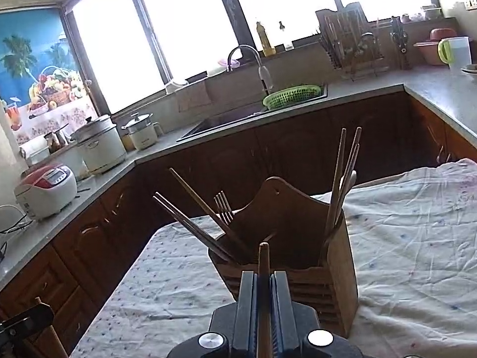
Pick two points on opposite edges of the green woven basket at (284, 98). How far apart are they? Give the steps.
Actual span: about 28.9 cm
Opposite edges: (263, 104), (321, 87)
Span in the image = sqrt((321 - 263)^2 + (104 - 87)^2) = 60 px
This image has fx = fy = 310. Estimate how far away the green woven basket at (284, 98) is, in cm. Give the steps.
Distance = focal length * actual span / span in the image = 310 * 28.9 / 60 = 149.3 cm
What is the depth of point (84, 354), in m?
0.424
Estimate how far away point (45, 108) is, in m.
1.688
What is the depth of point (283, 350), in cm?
7.4
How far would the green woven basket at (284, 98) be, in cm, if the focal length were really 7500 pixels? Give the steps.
Distance = focal length * actual span / span in the image = 7500 * 28.9 / 60 = 3612.5 cm
